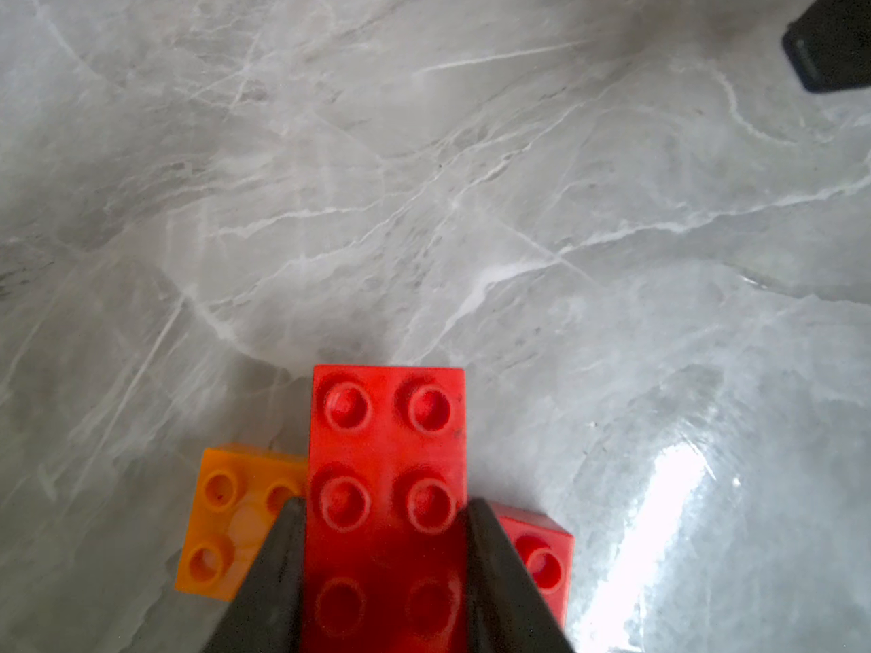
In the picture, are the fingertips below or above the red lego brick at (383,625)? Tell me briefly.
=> In the picture, the fingertips are above the red lego brick at (383,625).
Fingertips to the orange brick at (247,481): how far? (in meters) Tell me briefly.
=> About 0.044 m.
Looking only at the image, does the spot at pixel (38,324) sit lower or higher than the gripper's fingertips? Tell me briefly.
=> In the image, the spot at pixel (38,324) appears higher than the gripper's fingertips.
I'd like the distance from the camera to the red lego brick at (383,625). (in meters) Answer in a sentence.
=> The red lego brick at (383,625) sits about 0.082 m away.
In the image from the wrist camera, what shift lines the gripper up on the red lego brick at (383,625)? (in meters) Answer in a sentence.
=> Shift it 0.000 m left and 0.002 m down.
